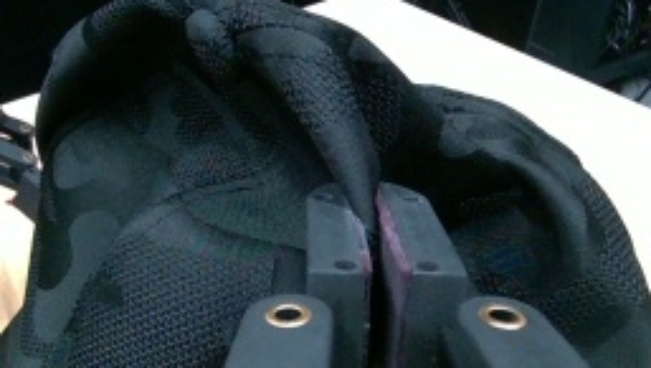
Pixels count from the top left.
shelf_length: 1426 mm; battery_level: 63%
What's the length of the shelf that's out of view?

The shelf is 1426 mm long.

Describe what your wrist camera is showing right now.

A dark, camouflage-patterned piece of fabric with a mesh-like texture fills most of the view, and part of it is bunched up at my gripper's jaws. The jaws are dark with pinkish-purple inner pads, and a pale surface is visible behind the fabric.

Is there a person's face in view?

No, there isn't.

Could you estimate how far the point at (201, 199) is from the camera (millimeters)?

Maybe 100 millimetres.

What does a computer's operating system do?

It manages the computer's hardware and lets other programs run and share its resources.

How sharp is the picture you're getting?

It's a little soft and grainy, though the fabric's texture still shows.

